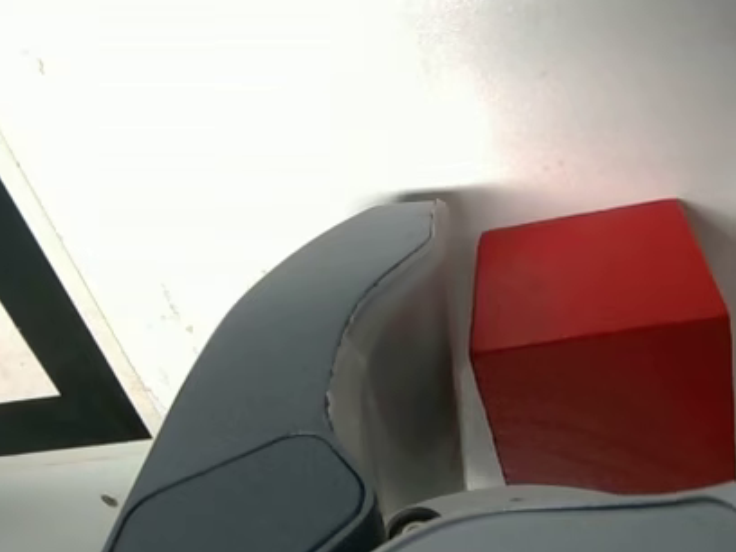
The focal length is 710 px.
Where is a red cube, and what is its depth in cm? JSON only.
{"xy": [599, 336], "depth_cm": 11.1}
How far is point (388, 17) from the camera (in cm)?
12.5
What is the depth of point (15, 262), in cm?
16.0
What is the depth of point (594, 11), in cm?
12.2
